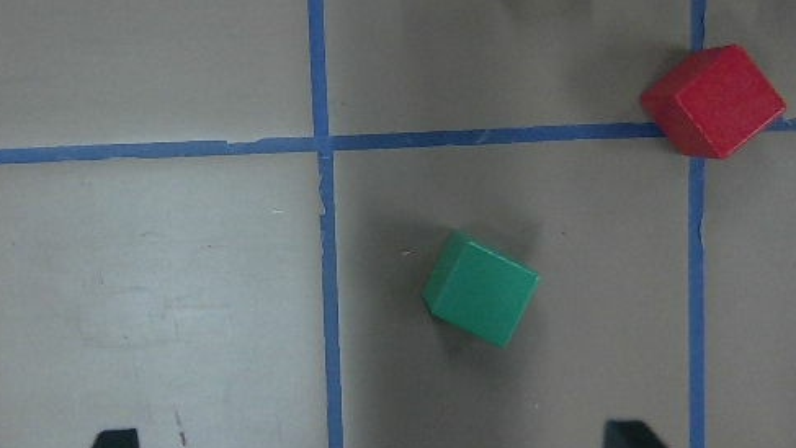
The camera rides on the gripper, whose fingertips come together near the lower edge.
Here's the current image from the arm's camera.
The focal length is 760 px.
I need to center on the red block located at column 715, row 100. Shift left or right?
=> Right, I think.
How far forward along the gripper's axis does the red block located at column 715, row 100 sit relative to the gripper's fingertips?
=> 28.8 centimeters more.
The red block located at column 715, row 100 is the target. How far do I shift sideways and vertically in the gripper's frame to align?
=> Shift 22.1 centimeters right and 6.6 centimeters up.
